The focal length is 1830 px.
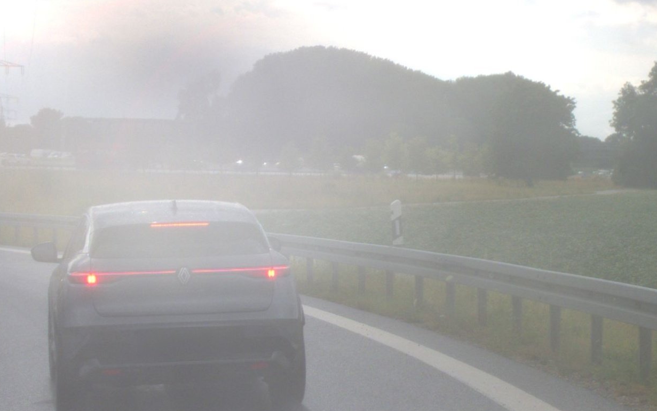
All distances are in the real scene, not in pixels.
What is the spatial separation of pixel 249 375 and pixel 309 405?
1.43 feet

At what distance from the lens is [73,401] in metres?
11.7

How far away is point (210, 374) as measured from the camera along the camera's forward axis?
1184cm

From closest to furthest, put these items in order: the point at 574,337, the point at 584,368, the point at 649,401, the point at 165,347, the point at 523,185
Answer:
the point at 165,347 → the point at 649,401 → the point at 584,368 → the point at 574,337 → the point at 523,185

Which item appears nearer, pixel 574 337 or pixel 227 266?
pixel 227 266

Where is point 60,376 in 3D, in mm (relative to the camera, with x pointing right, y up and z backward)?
(-1717, -1085, -11717)

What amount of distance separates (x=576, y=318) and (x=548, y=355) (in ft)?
1.48

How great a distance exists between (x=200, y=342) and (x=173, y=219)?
0.82 meters

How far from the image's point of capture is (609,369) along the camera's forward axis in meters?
14.9

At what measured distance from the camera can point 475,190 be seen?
2261cm

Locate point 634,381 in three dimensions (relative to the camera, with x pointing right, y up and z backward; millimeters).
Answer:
(2343, -1336, -13945)

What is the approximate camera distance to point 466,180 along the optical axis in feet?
74.6

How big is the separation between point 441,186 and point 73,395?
11.5 metres

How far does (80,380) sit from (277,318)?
1.33 m

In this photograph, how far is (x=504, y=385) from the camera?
46.3 feet

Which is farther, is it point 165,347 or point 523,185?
point 523,185

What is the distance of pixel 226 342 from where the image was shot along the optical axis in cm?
1188

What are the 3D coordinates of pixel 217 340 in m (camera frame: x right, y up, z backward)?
(-0.72, -0.87, -11.86)

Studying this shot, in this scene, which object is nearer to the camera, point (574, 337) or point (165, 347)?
point (165, 347)

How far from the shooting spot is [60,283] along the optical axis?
1175 cm

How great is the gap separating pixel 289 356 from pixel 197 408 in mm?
687

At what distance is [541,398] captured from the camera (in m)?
13.2

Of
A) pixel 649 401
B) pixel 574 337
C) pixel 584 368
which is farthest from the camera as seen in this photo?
pixel 574 337
